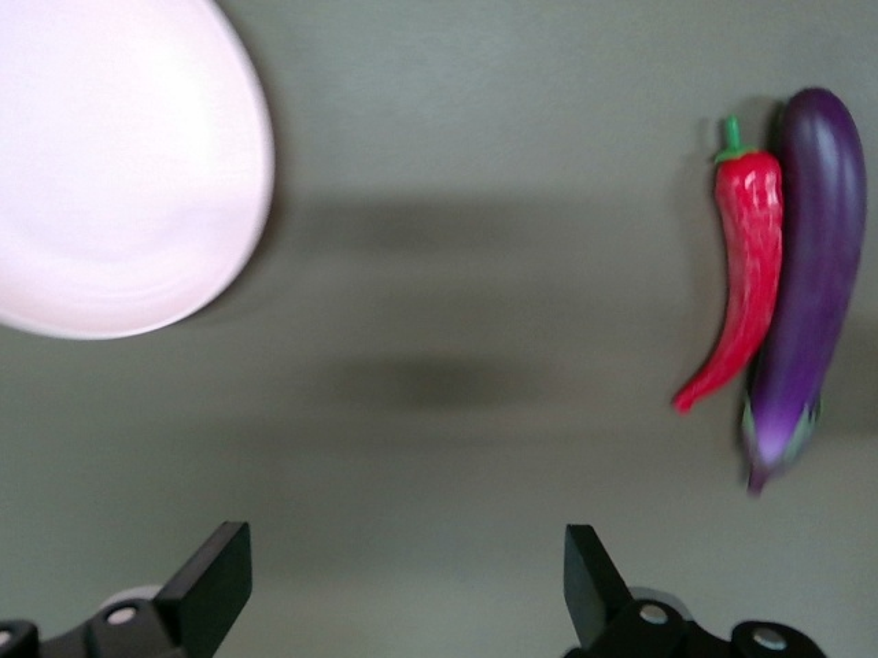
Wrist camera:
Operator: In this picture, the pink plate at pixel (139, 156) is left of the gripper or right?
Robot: Left.
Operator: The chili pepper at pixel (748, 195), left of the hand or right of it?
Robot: Right.
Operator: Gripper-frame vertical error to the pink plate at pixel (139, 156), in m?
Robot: 0.143 m up.
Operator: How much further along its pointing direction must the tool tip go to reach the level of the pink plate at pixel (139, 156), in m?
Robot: Around 0.117 m.
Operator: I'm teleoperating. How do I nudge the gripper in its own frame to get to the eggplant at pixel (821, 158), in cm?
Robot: 19.9 cm to the right; 14.1 cm up; 11.3 cm forward.
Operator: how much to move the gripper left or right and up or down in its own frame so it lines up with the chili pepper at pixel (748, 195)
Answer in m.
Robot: 0.173 m to the right; 0.126 m up.
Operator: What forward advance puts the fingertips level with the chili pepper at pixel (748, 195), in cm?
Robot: Around 13.0 cm.
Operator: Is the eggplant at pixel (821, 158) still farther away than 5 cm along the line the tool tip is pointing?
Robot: Yes.
